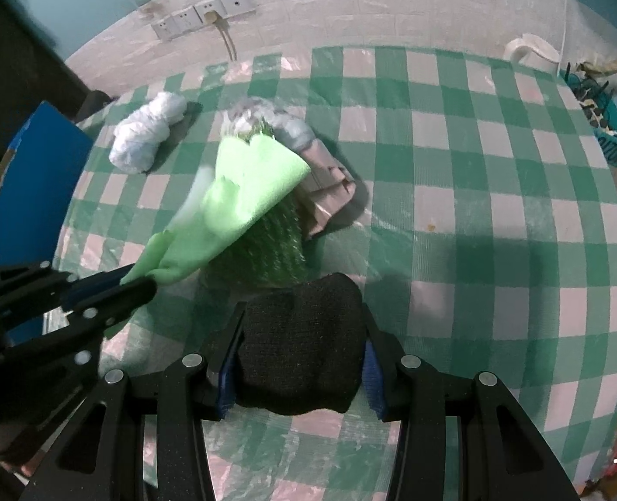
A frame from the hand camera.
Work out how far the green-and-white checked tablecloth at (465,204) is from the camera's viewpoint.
The camera's distance to the green-and-white checked tablecloth at (465,204) comes out to 16.8 cm.
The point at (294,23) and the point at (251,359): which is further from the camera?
In terms of distance to the camera, between the point at (294,23) and the point at (251,359) the larger belongs to the point at (294,23).
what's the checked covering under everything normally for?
It's for covering a table and protecting its surface from spills and dirt.
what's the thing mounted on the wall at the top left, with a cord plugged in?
a row of power sockets
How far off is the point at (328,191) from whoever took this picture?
The distance between the lens and the point at (328,191) is 16.2 cm.
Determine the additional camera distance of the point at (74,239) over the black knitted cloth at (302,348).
The difference in camera distance, the point at (74,239) minus the black knitted cloth at (302,348), is 12.1 cm.
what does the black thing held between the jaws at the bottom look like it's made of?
It looks like soft knitted fabric.
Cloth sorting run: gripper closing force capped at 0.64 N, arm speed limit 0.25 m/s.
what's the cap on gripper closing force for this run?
The gripper closing force is capped at 0.64 N.
